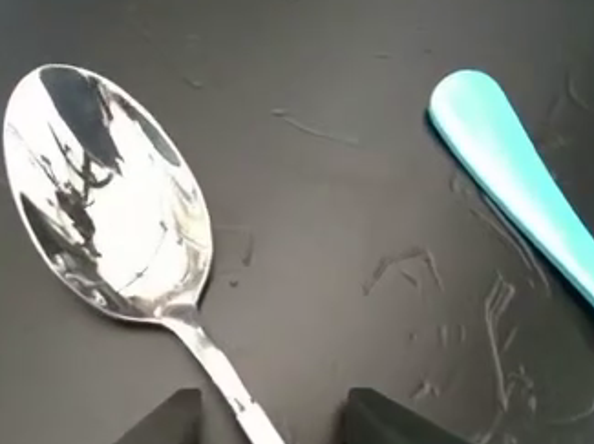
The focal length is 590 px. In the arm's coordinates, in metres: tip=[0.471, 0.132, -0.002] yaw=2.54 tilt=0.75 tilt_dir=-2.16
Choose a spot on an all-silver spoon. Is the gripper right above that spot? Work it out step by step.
All-silver spoon: at (114, 192)
Where the gripper would land: (271, 412)
Offset right in the picture: about -0.029 m
Offset up in the picture: about 0.038 m
Picture right, in the arm's axes = (cos(yaw), sin(yaw)) = (cos(2.54), sin(2.54)) = (-0.824, 0.566)
Picture up, in the arm's axes = (-sin(yaw), cos(yaw)) = (-0.566, -0.824)
Move = offset right * picture right + offset up * picture up = -0.029 * (-0.824, 0.566) + 0.038 * (-0.566, -0.824) = (0.002, -0.048) m
New position = tip + move = (0.471, 0.132) + (0.002, -0.048) = (0.473, 0.084) m
Length of the move = sqrt(0.002^2 + (-0.048)^2) = 0.048 m
Lined up (within 0.02 m)? 0.048 >= 0.02, so no
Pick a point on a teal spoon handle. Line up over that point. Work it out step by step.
Teal spoon handle: at (587, 249)
Where the gripper would land: (271, 412)
Offset right in the picture: about 0.061 m
Offset up in the picture: about 0.028 m
Picture right, in the arm's axes = (cos(yaw), sin(yaw)) = (cos(2.54), sin(2.54)) = (-0.824, 0.566)
Picture up, in the arm's axes = (-sin(yaw), cos(yaw)) = (-0.566, -0.824)
Move = offset right * picture right + offset up * picture up = 0.061 * (-0.824, 0.566) + 0.028 * (-0.566, -0.824) = (-0.066, 0.011) m
New position = tip + move = (0.471, 0.132) + (-0.066, 0.011) = (0.405, 0.143) m
Length of the move = sqrt((-0.066)^2 + 0.011^2) = 0.067 m
Already lined up (within 0.02 m)? 0.067 >= 0.02, so no
